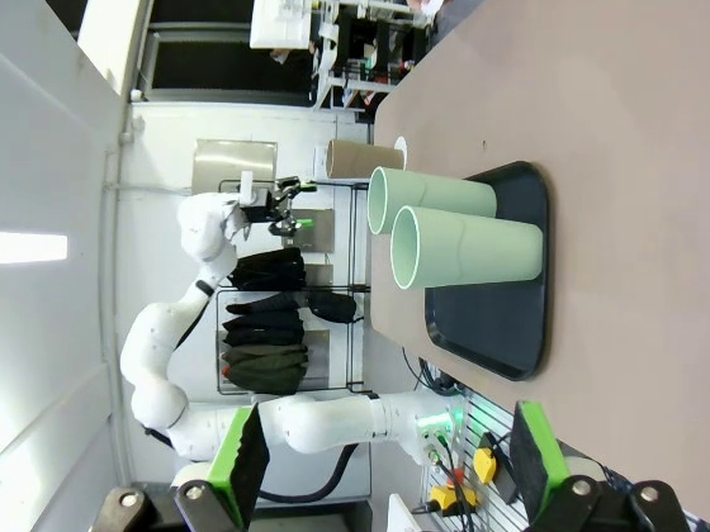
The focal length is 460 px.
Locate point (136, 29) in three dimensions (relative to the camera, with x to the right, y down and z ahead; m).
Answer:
(-2.105, -2.277, 3.668)

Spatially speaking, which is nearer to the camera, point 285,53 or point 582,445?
point 582,445

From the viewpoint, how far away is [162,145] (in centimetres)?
405.4

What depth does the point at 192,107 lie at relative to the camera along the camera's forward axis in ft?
13.512

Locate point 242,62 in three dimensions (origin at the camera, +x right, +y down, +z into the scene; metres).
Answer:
(-1.156, -2.081, 4.310)

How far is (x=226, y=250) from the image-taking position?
1.103 m

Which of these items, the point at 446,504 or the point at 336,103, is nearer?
the point at 446,504

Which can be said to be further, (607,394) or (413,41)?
(413,41)

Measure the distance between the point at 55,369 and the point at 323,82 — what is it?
9.086 feet

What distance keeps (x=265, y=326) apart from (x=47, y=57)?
283.2 centimetres

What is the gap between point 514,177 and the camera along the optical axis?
1.792ft

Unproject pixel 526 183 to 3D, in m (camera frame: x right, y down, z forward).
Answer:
(0.205, -0.102, 0.522)

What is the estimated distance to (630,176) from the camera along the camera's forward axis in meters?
0.358

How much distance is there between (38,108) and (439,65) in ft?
8.497

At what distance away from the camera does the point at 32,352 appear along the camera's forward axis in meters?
2.286

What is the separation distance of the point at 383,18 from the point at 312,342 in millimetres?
2971

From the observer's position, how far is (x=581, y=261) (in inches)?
16.89

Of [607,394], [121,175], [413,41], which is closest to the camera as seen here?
[607,394]

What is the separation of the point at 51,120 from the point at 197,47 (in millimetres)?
2213

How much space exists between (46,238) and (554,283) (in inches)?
119.42

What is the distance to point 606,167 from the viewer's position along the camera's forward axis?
1.279 ft

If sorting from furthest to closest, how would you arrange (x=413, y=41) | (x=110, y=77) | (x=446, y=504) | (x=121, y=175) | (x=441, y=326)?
(x=121, y=175)
(x=110, y=77)
(x=413, y=41)
(x=446, y=504)
(x=441, y=326)

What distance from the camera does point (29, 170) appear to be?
2.218 metres
